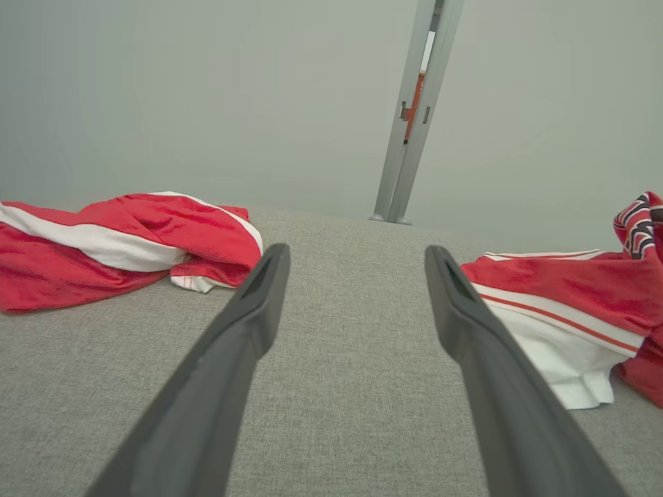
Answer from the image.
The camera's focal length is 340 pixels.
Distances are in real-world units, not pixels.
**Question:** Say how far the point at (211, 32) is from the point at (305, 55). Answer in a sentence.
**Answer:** I'd say 17.6 centimetres.

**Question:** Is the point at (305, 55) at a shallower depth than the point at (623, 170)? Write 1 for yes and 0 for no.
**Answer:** 1

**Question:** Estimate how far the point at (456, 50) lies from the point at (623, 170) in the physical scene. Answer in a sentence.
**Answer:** It comes to 50.9 centimetres.

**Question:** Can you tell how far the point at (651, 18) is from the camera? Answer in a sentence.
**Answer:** It's 58.9 centimetres away.

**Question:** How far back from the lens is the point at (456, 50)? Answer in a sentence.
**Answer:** The depth is 62.4 centimetres.

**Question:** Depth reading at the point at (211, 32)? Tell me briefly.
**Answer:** Close to 61.0 centimetres.

